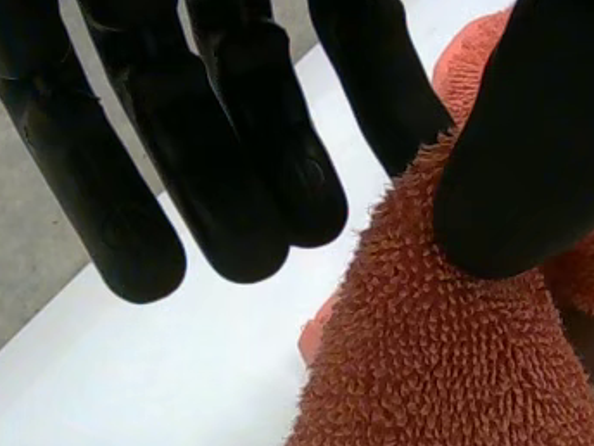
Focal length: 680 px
How much extra depth does the spot at pixel column 12, row 310 have over the spot at pixel column 278, row 156? Give it in cm. Digits only.
51.2
How much extra depth does the spot at pixel column 23, row 382 have over the spot at pixel column 225, row 76? Give it in cm. Digits only.
39.0
Say the depth of the spot at pixel column 63, row 273. Give it in cm. Digits only.
67.3
The spot at pixel column 23, row 382 is how far from the spot at pixel column 12, row 310? Give it in cm. Digits only.
13.9
